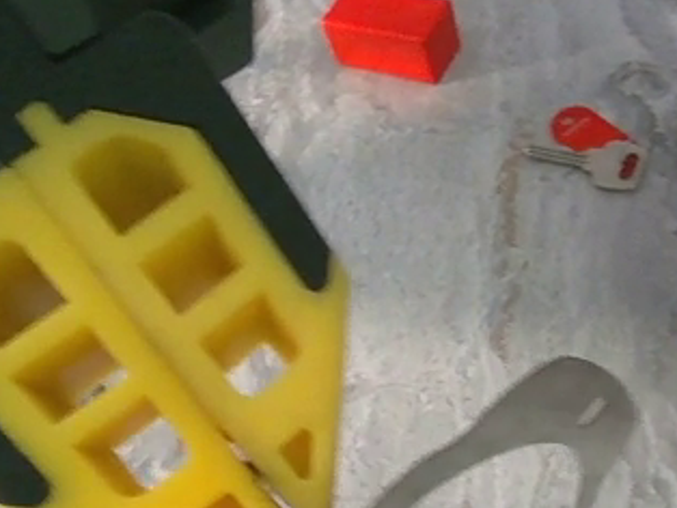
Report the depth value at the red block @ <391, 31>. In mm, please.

408 millimetres

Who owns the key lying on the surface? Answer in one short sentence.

The photo can't show who owns the key.

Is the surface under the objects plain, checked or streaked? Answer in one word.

Streaked

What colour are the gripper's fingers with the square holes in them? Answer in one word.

Yellow

